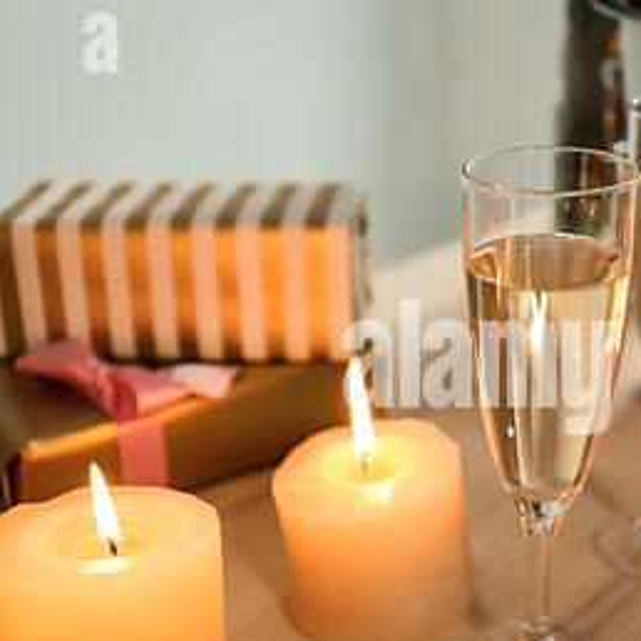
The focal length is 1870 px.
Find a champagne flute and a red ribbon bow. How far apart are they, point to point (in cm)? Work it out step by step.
Champagne flute: at (545, 391), depth ~ 65.9 cm
Red ribbon bow: at (130, 398), depth ~ 80.1 cm
Difference across the image ~ 17.2 cm
Depth difference = 80.1 - 65.9 = 14.2 cm
Distance = sqrt(difference across the image**2 + depth difference**2) = sqrt(17.2**2 + 14.2**2) = 22.3 cm
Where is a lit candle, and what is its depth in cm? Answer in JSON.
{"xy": [373, 530], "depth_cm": 72.3}
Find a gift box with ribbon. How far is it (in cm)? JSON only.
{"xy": [127, 421], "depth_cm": 79.5}
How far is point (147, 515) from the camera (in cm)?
65.2
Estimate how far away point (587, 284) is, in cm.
65.6
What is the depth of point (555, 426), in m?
0.666
